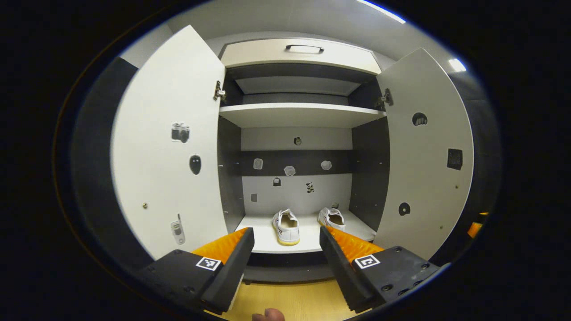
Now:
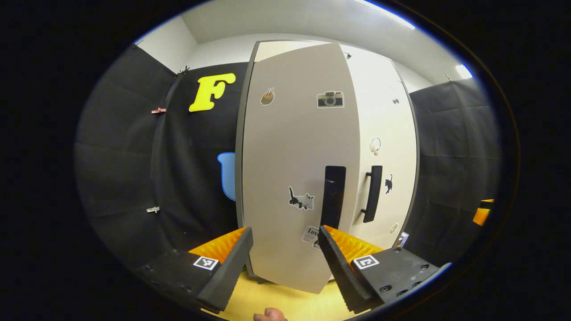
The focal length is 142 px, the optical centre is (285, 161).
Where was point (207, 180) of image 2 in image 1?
hidden
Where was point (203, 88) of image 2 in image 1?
hidden
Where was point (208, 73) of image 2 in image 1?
hidden
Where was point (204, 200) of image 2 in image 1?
hidden
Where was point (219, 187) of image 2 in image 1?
hidden
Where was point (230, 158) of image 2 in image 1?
hidden
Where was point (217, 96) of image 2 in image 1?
hidden
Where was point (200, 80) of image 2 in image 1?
hidden
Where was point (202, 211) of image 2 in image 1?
hidden
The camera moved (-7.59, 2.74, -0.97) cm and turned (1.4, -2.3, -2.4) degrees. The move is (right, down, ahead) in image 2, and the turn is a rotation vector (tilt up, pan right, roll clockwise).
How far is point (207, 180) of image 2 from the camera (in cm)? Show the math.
Same point in image 1: hidden, so can't triangulate
Depth by eye ≈ 71.3 cm
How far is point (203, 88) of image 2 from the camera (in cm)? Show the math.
Same point in image 1: hidden, so can't triangulate
Depth by eye ≈ 70.0 cm
